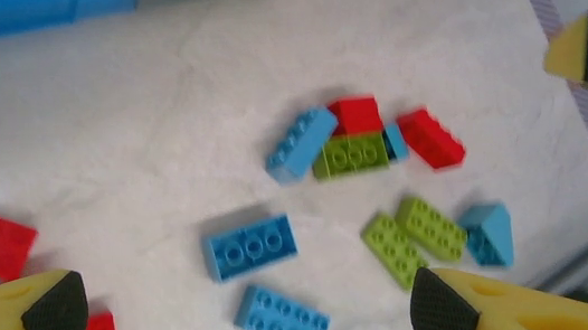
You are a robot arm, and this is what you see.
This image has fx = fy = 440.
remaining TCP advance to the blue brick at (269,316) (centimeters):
14.9
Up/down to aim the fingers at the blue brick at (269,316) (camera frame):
down
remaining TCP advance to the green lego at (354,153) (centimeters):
25.1
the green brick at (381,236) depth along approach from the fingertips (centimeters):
22.2
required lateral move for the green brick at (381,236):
right
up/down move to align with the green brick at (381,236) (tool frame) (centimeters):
down: 17.2
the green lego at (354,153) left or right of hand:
right
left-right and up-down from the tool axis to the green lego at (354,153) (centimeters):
right: 9.1, then down: 10.8
